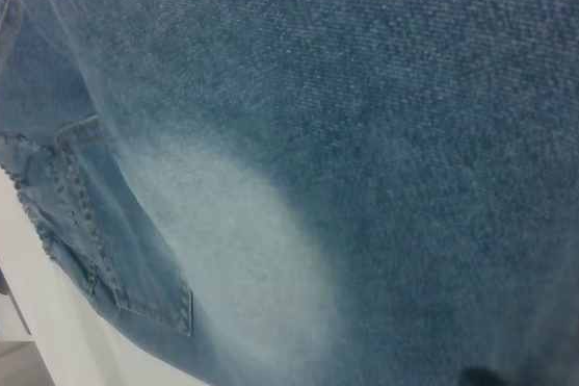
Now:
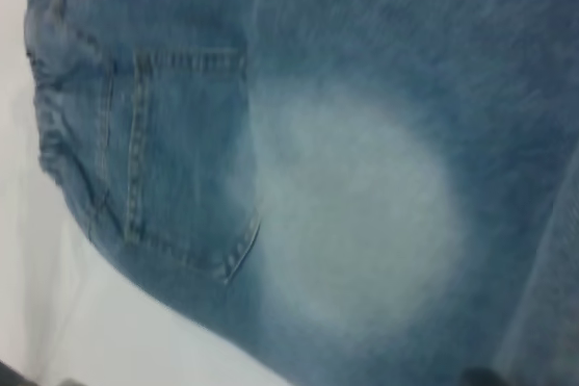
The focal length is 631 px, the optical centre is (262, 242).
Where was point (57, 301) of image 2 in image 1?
[123, 374]
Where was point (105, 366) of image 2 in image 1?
out of view
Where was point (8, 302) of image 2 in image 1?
[98, 384]
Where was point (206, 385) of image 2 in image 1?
out of view
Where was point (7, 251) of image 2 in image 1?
[78, 339]
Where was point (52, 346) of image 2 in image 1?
out of view
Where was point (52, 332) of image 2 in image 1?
out of view
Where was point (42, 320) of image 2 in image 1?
out of view
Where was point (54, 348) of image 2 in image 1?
out of view
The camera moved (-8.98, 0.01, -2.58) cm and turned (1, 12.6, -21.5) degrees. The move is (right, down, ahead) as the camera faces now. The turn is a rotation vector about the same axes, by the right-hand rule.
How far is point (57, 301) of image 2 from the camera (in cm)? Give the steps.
Same point in image 1: (123, 374)
Lens distortion: small
Corrected for the turn = (123, 374) rotated by (-1, -12.6, 21.5) degrees = (-76, 304)
Shift in x = -76 − 57 = -133 px
Pixels from centre = -76 − 262 = -338 px
Depth = (focal length × move right − pixels from centre × move ahead) ÷ shift = (631 × (-8.98) − (-338) × (-2.58)) ÷ (-133) = (-5666.38 − 872.04) ÷ (-133) = -6538.42 ÷ (-133) = 49.2 cm
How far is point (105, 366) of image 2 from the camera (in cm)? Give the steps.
Same point in image 1: out of view, so can't triangulate
Estimated depth ≈ 44.2 cm
